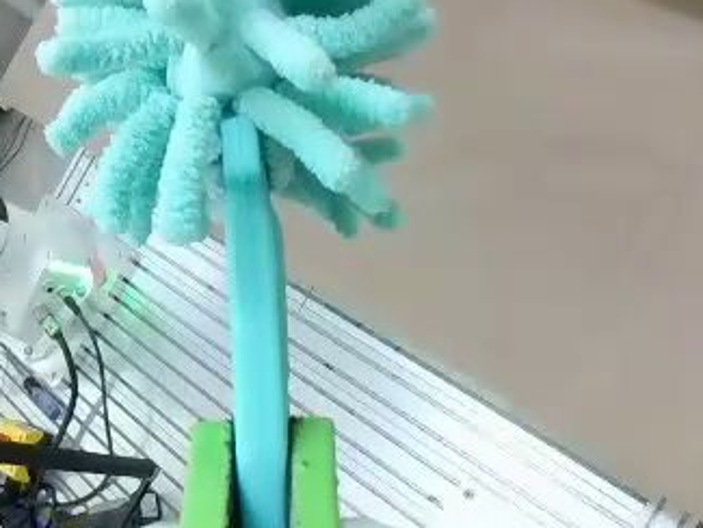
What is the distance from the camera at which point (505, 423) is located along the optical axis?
81.3cm

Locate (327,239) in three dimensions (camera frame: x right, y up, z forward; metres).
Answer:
(-0.024, 0.025, 0.798)

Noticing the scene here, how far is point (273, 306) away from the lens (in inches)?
5.12

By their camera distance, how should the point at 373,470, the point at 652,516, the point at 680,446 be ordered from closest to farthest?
the point at 680,446 < the point at 652,516 < the point at 373,470

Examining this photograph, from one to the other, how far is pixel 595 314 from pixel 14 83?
0.91 m

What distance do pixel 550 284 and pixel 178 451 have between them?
0.54 metres

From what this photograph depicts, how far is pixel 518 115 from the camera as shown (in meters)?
0.74

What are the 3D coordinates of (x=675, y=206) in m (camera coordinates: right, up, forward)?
(0.290, 0.051, 0.658)

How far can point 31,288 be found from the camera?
40.87 inches

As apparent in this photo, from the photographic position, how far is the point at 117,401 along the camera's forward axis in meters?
1.04

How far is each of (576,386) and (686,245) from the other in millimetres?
156

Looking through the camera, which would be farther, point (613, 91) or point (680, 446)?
point (613, 91)

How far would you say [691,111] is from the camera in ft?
2.20

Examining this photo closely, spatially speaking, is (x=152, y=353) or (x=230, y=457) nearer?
(x=230, y=457)

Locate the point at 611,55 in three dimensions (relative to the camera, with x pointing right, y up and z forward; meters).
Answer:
(0.255, 0.200, 0.715)

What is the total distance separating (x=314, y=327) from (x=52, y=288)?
15.66 inches

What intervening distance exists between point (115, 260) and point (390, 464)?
51.1cm

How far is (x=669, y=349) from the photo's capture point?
632 mm

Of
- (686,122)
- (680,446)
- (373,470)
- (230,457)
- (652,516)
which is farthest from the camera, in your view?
(373,470)

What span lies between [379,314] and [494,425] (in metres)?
0.19

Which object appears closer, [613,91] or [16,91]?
[613,91]

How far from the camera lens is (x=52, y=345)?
1.09 meters

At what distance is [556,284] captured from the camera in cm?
68.8
